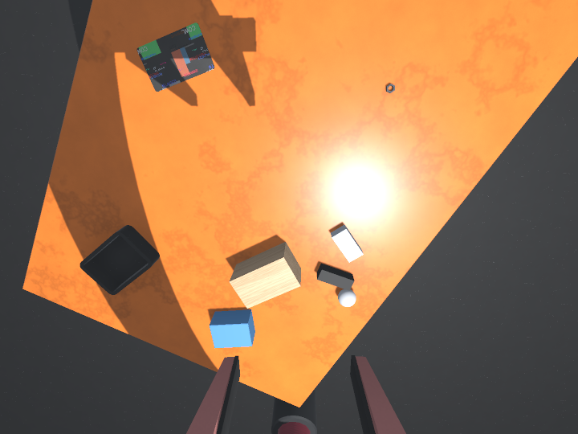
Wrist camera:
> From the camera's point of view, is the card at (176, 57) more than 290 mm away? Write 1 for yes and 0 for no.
1
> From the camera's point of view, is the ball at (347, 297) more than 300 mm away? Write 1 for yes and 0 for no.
1
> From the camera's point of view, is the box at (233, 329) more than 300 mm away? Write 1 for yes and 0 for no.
1
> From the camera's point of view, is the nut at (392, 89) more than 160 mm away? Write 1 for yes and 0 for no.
1
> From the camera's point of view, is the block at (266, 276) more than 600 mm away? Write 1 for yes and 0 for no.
0
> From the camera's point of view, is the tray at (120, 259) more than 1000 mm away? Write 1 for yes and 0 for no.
0
